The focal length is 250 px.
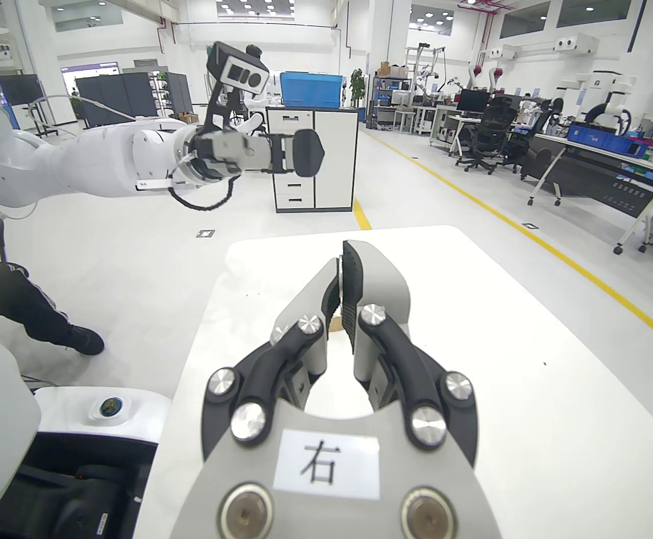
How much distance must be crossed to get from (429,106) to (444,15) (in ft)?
8.63

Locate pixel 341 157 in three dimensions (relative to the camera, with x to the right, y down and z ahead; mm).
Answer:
(102, -861, 2284)

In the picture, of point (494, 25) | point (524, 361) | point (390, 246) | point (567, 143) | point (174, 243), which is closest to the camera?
point (524, 361)

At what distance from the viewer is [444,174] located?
12.409 ft

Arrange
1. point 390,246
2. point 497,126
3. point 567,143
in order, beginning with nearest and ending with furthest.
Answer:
point 390,246, point 567,143, point 497,126

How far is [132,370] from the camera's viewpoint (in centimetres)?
110.8

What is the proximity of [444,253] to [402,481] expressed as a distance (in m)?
0.56

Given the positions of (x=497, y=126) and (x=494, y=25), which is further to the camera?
(x=494, y=25)

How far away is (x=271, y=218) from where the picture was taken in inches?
97.40

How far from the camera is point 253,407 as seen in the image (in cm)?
6.1

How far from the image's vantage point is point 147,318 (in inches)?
54.46

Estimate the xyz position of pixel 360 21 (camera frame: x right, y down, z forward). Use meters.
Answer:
(0.715, -5.524, 5.719)

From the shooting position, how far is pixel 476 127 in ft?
12.06

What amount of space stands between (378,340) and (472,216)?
2.91 m

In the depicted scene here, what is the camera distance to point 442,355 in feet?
1.10

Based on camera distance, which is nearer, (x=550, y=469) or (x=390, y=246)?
(x=550, y=469)

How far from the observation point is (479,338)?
356mm

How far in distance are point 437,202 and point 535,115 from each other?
2.60 metres

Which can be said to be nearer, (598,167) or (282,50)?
(598,167)

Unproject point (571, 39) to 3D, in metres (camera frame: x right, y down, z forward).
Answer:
(4.693, -4.076, 4.224)

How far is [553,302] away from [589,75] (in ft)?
12.55

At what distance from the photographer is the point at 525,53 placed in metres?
5.23

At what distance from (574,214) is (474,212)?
1141 millimetres
